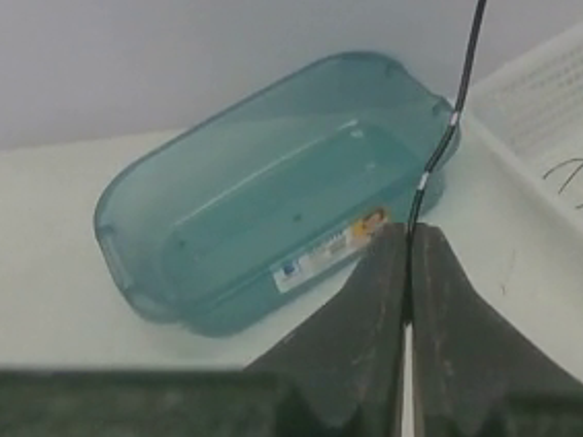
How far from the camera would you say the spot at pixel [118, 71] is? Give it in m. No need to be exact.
1.02 metres

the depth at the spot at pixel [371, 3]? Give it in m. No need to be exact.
0.87 metres

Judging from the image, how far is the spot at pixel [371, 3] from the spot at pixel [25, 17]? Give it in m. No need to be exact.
0.42 metres

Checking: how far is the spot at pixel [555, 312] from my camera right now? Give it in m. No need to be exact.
0.70 metres

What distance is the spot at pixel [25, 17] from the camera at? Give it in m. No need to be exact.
0.99 metres

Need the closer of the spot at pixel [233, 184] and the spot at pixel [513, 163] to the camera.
The spot at pixel [513, 163]

